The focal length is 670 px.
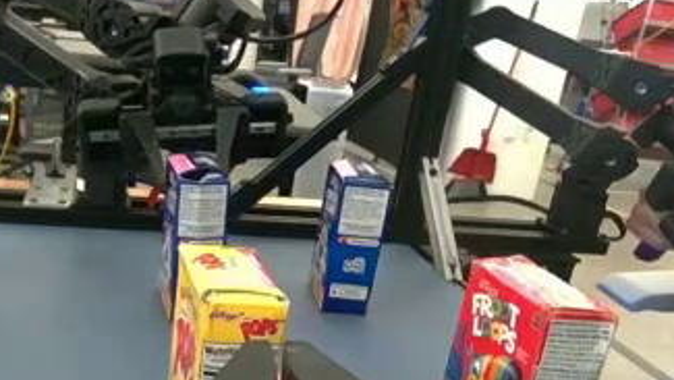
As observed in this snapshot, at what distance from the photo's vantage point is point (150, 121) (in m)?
0.594

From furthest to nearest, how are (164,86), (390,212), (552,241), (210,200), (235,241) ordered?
(552,241) > (390,212) > (235,241) > (164,86) > (210,200)

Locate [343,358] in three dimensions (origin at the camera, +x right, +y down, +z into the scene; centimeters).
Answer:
(0.4, 13.4, 53.4)

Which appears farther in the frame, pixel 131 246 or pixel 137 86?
pixel 131 246

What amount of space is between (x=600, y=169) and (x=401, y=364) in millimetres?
499

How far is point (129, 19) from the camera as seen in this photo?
650mm

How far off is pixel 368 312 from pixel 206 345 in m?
0.349

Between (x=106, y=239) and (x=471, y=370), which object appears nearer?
(x=471, y=370)

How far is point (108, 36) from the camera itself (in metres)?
0.661

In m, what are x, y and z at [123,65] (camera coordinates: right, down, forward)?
(-0.217, -0.127, 0.670)

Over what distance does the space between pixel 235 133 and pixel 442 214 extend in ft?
1.007

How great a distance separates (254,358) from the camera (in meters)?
0.095

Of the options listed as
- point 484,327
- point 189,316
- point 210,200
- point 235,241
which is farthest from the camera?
point 235,241

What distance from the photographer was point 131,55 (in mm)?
662

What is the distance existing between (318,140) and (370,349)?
0.308 metres

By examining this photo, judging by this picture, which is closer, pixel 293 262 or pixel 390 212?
pixel 293 262

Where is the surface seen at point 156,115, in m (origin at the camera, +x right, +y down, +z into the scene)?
(-0.162, -0.067, 0.592)

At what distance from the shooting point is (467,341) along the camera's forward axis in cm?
41.1

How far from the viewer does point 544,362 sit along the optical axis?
357 millimetres

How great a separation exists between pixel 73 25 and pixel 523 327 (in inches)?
21.35

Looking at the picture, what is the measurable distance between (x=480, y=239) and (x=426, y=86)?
0.712 feet

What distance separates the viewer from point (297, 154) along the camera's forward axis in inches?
31.13

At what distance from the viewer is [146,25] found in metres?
0.644
